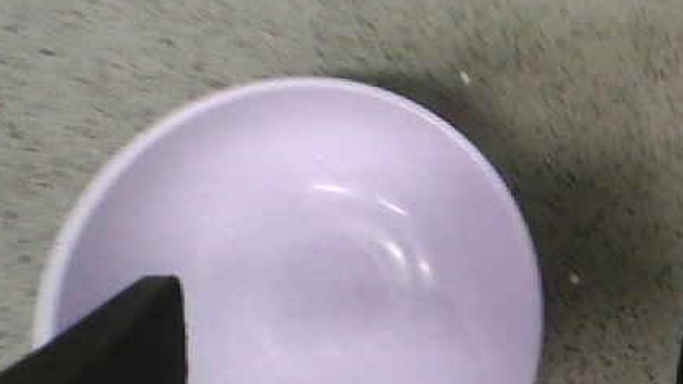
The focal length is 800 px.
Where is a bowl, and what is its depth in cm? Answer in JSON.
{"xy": [347, 245], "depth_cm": 26.4}
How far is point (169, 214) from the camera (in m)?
0.242
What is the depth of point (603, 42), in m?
0.312
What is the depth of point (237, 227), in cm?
25.6
